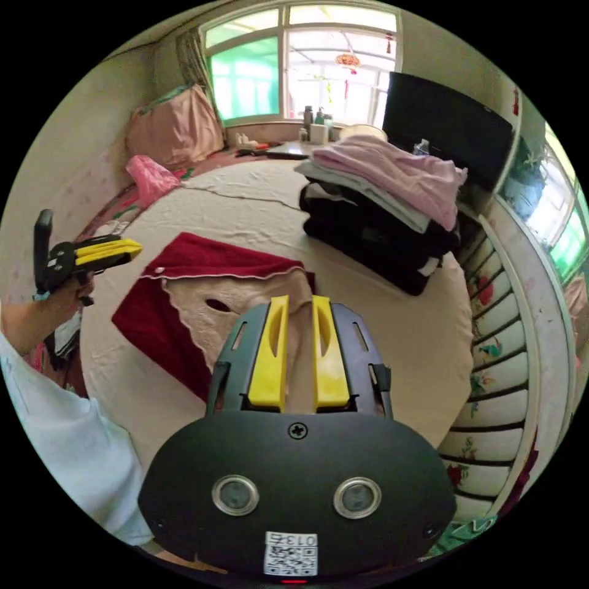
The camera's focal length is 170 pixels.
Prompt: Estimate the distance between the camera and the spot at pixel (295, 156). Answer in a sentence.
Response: I'd say 826 mm.

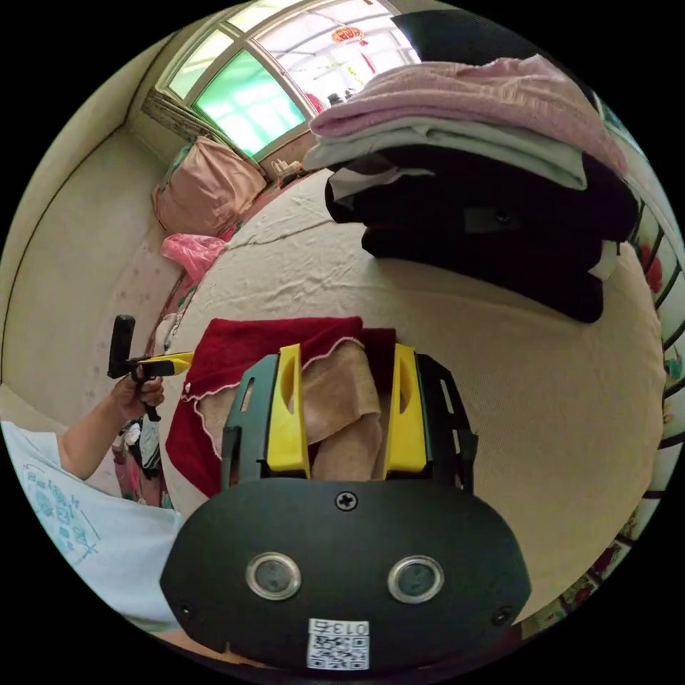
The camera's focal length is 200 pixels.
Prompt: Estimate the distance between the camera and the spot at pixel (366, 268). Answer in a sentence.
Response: I'd say 308 mm.

